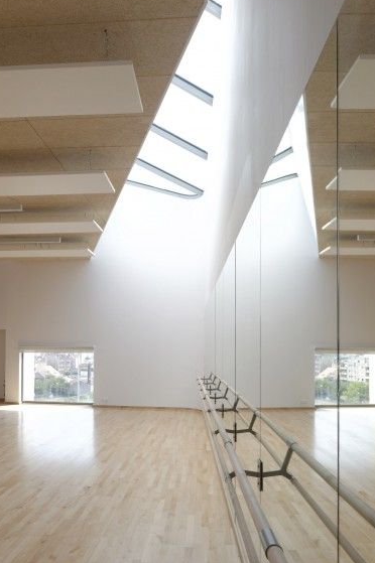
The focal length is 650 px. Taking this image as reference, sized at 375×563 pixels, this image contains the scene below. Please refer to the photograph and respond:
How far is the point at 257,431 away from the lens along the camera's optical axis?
10.1 ft

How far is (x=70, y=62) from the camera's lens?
182 inches

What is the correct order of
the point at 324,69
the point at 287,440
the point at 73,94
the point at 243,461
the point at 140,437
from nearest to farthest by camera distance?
the point at 324,69, the point at 287,440, the point at 243,461, the point at 73,94, the point at 140,437

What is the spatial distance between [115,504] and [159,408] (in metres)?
8.66

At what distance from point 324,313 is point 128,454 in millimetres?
7267

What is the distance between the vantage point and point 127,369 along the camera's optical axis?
14.4 metres

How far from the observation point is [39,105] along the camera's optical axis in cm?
505

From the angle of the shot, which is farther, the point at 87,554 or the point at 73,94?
the point at 73,94

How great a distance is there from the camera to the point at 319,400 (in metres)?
1.48

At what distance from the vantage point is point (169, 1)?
4063mm

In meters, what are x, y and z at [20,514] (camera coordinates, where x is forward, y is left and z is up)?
(5.06, 1.35, -1.88)

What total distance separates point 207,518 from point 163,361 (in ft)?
30.5

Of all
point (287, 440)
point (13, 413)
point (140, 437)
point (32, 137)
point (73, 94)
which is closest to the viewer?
point (287, 440)

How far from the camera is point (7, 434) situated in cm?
982

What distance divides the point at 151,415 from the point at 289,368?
11.5m

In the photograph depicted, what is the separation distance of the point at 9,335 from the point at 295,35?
13.5 meters

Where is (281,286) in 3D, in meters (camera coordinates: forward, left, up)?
(2.01, -0.29, -0.02)

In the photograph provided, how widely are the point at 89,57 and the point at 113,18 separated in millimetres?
590

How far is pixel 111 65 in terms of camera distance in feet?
14.3

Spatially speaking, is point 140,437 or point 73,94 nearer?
point 73,94

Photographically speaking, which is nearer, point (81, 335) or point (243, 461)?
point (243, 461)

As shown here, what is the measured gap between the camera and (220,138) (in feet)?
28.6

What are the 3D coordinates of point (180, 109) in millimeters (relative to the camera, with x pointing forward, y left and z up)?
(11301, 119, 2886)
